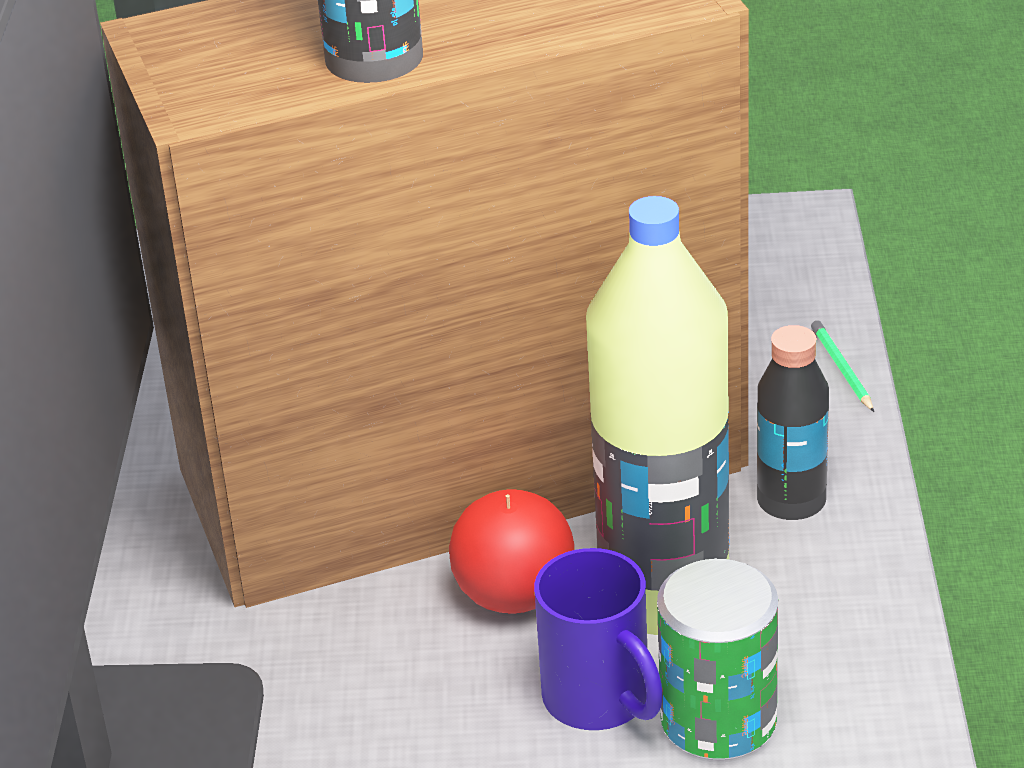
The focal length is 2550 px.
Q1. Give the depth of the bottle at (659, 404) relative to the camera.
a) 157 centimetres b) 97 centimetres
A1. a

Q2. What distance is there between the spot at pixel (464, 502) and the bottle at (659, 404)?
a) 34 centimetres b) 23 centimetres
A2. b

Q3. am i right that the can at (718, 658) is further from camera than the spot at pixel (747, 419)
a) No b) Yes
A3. a

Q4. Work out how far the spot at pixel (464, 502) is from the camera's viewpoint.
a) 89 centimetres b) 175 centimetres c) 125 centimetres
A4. b

